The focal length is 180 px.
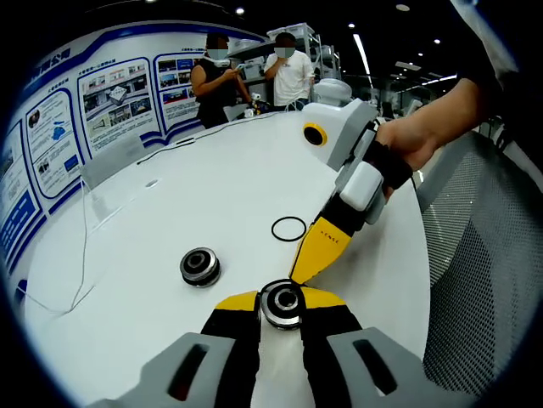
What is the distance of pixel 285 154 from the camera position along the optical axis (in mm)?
444

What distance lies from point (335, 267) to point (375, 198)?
3.12 inches

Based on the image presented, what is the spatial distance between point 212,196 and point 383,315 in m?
0.30

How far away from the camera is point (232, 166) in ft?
1.37

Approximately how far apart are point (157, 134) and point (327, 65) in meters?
3.19

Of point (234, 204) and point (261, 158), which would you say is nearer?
point (234, 204)

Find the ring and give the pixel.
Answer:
(265,297)

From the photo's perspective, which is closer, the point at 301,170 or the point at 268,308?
the point at 268,308

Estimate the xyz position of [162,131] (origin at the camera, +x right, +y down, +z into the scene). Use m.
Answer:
(-1.411, -0.953, 1.734)

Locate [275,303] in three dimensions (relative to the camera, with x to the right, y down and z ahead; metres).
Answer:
(-0.002, 0.070, 0.122)

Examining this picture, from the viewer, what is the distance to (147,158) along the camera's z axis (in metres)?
0.66

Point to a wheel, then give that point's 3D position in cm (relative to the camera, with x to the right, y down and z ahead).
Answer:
(282, 301), at (0.4, 6.9, 12.3)

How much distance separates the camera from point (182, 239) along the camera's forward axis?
0.22m

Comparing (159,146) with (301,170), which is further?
(159,146)

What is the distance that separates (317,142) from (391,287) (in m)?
0.16

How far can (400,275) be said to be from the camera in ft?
0.46

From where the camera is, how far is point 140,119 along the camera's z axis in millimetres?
1411

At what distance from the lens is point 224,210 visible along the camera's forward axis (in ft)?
0.87

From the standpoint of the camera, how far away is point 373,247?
0.579 feet
